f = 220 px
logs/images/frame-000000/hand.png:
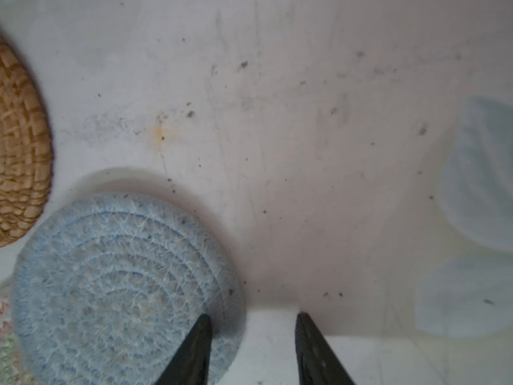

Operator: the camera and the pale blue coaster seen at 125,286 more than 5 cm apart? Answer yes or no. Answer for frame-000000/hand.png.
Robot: yes
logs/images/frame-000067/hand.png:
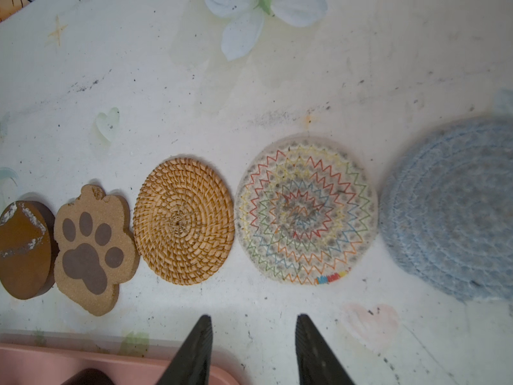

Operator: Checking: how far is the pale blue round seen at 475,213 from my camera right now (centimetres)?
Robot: 13.2
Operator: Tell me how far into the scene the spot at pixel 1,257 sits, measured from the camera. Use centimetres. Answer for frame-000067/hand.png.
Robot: 25.9
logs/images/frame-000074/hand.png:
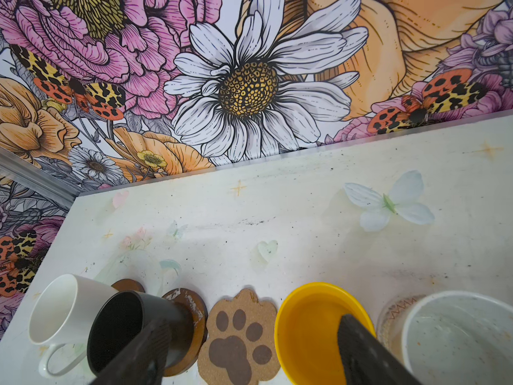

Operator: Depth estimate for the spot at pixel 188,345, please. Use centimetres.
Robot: 28.9
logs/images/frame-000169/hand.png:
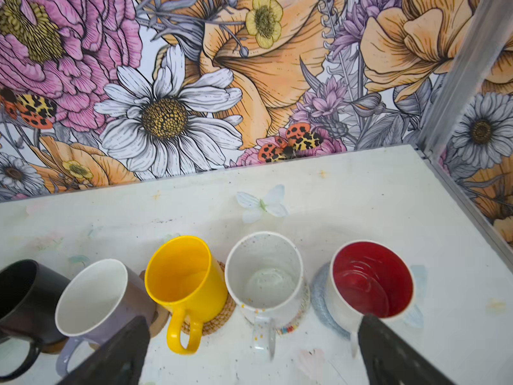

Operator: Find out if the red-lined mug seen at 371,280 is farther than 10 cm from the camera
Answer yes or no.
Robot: yes
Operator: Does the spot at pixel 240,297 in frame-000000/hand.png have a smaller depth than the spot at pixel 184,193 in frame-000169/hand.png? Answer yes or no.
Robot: yes
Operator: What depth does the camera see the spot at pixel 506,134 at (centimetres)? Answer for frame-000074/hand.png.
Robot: 30.8
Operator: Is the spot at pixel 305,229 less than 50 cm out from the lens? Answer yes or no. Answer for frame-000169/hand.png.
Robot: yes
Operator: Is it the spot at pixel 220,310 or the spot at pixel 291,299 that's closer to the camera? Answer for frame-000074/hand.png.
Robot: spot at pixel 291,299
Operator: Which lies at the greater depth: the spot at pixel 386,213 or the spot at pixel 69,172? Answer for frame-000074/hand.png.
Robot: spot at pixel 69,172
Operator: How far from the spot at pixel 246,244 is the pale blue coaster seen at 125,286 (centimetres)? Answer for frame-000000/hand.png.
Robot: 6.0
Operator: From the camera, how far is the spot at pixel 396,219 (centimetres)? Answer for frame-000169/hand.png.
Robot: 36.8
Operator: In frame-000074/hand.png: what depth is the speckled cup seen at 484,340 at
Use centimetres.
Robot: 19.2
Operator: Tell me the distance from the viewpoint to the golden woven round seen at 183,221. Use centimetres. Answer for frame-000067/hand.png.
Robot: 19.1
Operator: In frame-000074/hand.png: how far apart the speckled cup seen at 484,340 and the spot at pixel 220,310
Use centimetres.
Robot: 28.8
